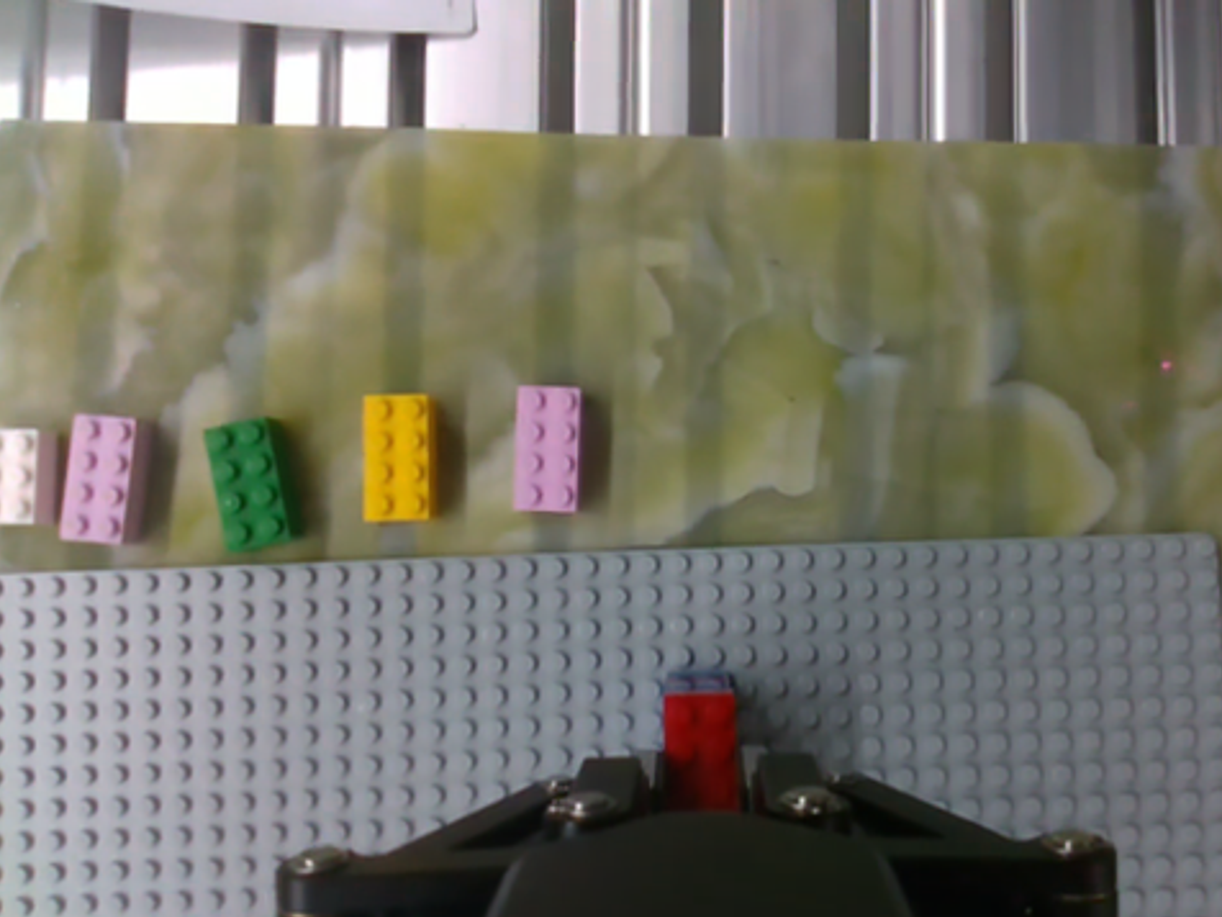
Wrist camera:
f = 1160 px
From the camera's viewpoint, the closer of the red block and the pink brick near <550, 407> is the red block.
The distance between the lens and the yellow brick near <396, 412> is 11 inches.
